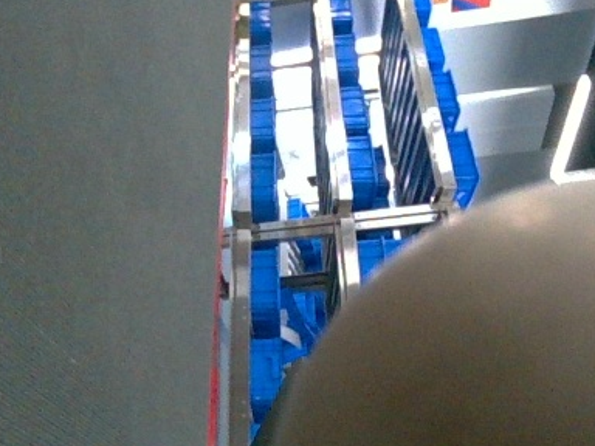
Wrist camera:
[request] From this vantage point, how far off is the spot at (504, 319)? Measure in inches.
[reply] 2.6
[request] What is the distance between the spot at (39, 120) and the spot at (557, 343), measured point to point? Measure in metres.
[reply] 0.329
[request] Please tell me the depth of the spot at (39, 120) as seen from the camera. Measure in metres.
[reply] 0.338
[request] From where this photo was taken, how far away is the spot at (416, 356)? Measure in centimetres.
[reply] 6.8
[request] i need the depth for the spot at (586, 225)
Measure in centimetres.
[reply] 7.0
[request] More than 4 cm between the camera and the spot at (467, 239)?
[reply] yep
